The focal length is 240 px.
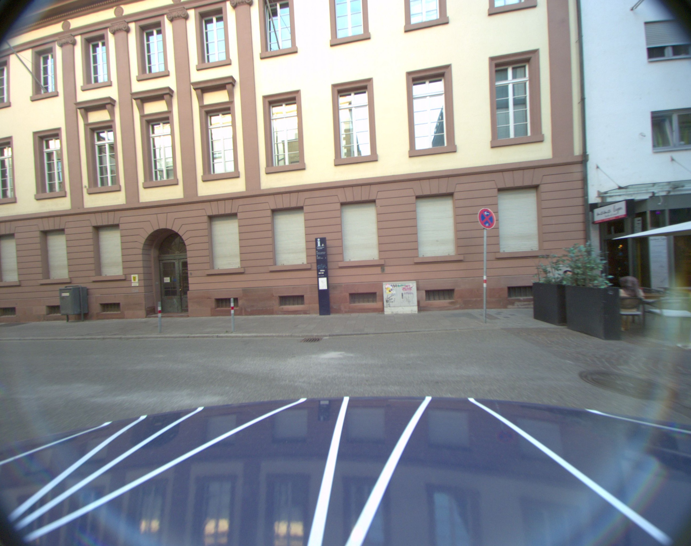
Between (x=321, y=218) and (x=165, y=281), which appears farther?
(x=165, y=281)

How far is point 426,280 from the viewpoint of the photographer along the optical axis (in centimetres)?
851

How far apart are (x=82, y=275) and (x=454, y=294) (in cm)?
1532

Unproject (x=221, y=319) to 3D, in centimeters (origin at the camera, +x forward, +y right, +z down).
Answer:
(961, -495, 174)

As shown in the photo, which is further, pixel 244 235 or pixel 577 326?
pixel 244 235

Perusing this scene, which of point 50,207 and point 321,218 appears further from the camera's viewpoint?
point 50,207

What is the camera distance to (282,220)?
369 inches

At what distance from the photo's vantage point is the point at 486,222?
6.55 meters

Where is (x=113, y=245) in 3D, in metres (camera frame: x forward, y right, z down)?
(10.48, -10.08, -1.31)

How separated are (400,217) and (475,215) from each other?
8.18ft

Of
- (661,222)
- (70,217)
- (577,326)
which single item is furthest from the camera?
(70,217)

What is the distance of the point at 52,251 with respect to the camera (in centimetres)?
1094

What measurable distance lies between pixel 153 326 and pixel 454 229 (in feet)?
38.3

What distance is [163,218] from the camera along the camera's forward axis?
9892 millimetres

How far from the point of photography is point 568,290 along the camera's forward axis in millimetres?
5613

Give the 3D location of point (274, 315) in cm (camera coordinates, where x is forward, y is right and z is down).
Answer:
(926, -275, 153)

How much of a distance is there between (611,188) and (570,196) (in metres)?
1.22

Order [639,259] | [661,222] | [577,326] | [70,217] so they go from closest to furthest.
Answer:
[577,326] → [661,222] → [639,259] → [70,217]

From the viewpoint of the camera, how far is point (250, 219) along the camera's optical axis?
9.35 meters

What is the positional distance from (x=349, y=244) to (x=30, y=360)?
9.01 meters

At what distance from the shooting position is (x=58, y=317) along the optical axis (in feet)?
35.1

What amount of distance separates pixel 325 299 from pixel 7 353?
30.0 ft

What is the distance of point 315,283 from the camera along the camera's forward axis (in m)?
9.10
